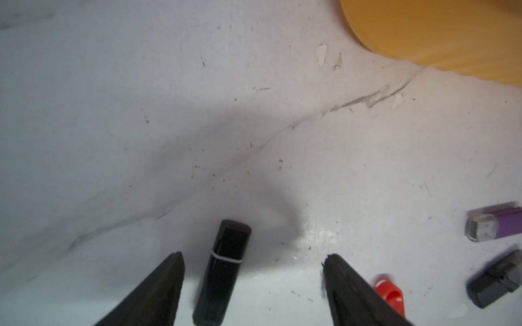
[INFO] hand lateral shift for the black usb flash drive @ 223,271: 19 millimeters left
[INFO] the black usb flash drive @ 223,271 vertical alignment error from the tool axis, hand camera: 6 millimeters down
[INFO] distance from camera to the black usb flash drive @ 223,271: 98 millimeters
